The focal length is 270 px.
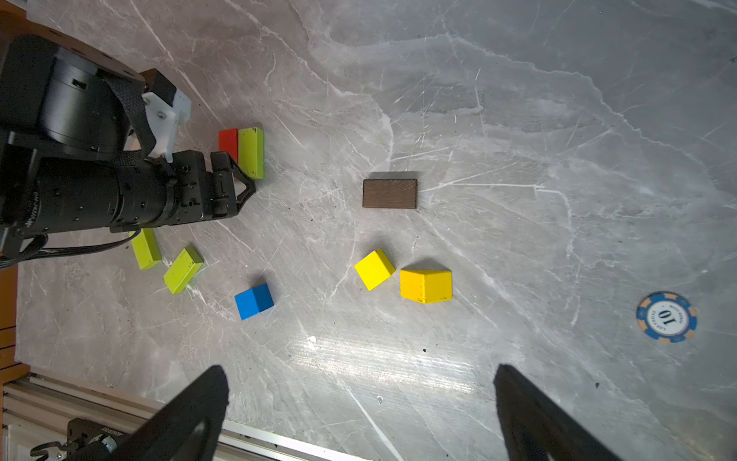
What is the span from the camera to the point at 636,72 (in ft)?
0.829

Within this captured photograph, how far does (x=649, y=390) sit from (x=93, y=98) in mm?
477

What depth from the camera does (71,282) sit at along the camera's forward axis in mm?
466

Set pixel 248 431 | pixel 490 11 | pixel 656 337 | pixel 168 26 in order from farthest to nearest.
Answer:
pixel 168 26 → pixel 248 431 → pixel 490 11 → pixel 656 337

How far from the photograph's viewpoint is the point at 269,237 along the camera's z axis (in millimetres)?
356

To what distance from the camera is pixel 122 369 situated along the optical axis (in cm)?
43.1

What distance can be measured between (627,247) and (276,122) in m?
0.398

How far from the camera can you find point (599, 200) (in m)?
0.261

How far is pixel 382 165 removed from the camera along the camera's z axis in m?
0.316

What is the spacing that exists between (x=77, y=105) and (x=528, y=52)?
0.372m

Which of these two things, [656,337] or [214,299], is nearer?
[656,337]

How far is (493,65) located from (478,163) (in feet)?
0.316

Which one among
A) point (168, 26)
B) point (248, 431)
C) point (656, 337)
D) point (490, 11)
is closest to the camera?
point (656, 337)

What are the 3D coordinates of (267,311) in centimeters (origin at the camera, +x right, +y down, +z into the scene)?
(-13.3, 9.9, 35.7)

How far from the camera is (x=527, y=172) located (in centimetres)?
27.6

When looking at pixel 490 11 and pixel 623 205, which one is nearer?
pixel 623 205

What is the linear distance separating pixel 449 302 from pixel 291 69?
0.330m

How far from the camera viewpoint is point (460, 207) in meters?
0.294

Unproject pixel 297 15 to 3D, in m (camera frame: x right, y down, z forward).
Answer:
(-0.093, -0.262, 0.345)

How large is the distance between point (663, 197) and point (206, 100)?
0.537 meters

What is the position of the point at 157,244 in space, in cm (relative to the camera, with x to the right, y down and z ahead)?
(-32.5, 2.0, 41.0)

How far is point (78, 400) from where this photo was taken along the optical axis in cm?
46.9
